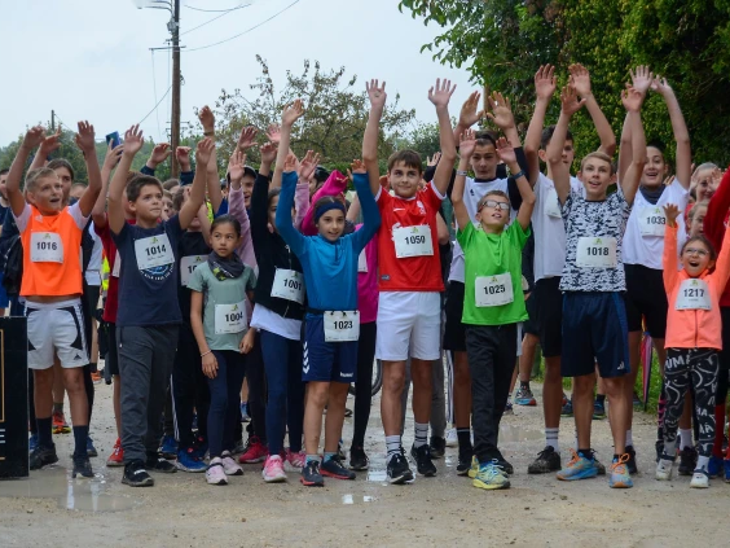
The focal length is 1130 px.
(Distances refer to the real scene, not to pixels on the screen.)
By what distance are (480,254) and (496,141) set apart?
91cm

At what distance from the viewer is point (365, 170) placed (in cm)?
715

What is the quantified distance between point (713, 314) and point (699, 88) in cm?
534

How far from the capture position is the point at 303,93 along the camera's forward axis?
39.7 m

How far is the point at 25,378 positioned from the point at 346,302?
213cm

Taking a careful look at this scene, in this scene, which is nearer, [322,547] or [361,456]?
[322,547]

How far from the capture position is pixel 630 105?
284 inches

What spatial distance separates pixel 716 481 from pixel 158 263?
148 inches

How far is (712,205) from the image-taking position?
7.10m

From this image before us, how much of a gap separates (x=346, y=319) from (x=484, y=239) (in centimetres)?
101

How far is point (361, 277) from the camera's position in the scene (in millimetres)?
7572

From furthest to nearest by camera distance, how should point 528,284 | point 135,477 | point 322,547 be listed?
point 528,284 > point 135,477 > point 322,547

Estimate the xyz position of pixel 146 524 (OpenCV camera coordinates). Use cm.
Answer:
(-113, 130, 589)

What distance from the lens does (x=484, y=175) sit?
7686mm

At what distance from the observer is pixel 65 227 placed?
24.4 ft

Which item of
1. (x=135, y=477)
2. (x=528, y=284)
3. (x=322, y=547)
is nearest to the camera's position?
(x=322, y=547)

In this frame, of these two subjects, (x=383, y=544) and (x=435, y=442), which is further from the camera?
(x=435, y=442)

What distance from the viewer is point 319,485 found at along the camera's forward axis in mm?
6900

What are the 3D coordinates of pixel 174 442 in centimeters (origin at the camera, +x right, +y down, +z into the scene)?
(-137, 121, 814)

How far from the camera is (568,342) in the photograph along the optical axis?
7034mm

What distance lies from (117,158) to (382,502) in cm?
283

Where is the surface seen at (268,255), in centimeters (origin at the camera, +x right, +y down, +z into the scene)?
(-62, -12, 732)
